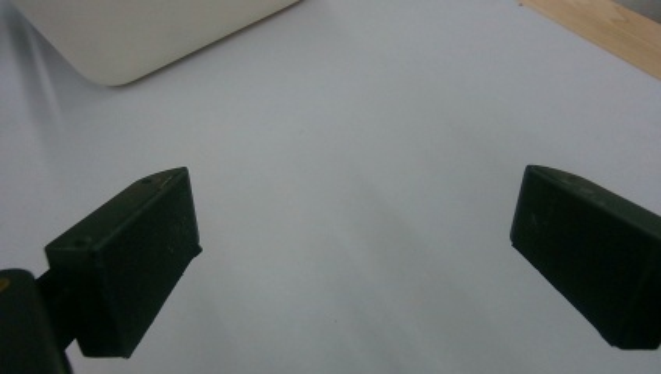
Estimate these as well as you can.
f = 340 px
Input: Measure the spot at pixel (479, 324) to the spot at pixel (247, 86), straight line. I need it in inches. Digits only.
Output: 9.7
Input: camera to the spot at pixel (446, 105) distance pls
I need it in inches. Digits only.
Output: 10.4
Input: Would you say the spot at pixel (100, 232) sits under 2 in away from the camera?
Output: no
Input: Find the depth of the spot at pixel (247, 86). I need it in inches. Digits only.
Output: 11.4
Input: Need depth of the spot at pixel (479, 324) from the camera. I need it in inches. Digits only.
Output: 7.3
